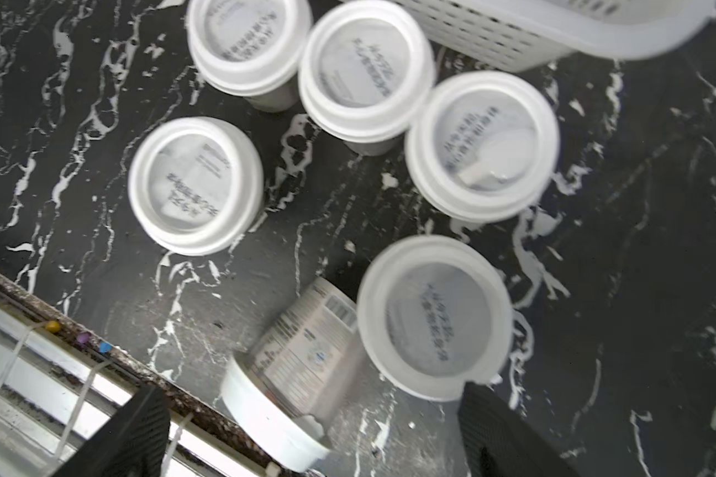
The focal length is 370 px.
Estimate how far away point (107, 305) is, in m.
0.273
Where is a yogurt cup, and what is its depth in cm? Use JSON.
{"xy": [247, 8], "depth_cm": 21.7}
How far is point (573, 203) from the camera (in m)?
0.246
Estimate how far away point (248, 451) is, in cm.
25.7
